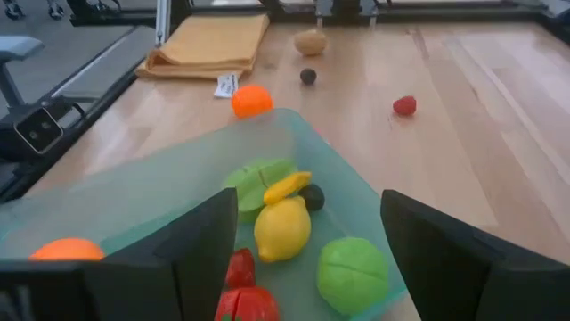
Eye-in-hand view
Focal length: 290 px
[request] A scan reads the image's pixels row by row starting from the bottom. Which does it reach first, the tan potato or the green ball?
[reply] The green ball
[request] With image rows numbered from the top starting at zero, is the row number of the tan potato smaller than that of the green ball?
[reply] Yes
